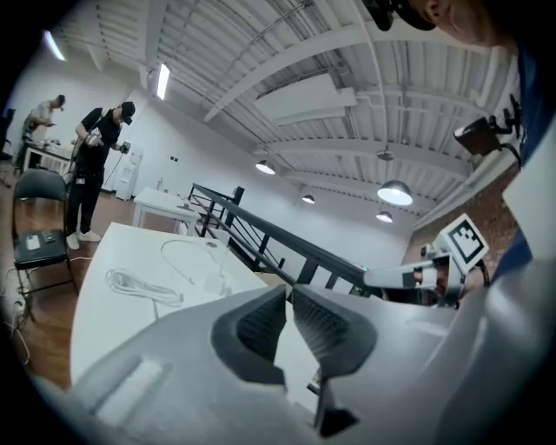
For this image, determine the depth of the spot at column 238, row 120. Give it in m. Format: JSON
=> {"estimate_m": 2.811}
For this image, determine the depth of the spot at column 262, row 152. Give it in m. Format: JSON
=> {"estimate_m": 3.633}
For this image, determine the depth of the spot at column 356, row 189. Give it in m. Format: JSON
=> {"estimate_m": 3.628}
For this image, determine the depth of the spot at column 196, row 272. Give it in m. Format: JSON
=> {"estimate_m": 0.405}
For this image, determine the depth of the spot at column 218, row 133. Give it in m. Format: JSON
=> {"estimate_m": 3.127}
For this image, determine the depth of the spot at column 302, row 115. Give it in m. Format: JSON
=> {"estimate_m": 1.713}
